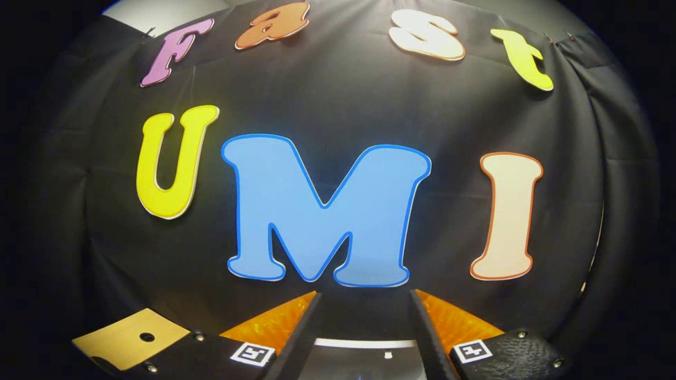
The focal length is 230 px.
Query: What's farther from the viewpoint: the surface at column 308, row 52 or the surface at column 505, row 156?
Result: surface at column 308, row 52
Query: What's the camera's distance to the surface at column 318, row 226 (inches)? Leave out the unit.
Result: 13.9
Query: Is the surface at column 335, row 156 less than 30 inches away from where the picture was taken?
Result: yes
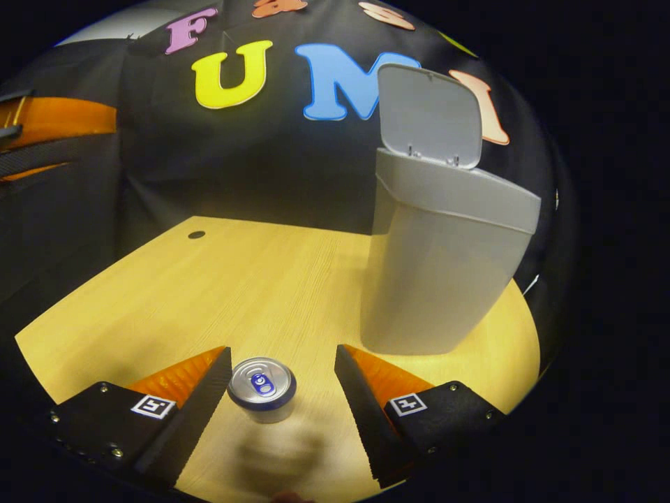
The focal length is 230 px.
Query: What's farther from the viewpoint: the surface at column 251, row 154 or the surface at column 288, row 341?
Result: surface at column 251, row 154
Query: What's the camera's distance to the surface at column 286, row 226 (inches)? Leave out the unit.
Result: 25.5
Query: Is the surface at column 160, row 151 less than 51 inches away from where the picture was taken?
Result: yes
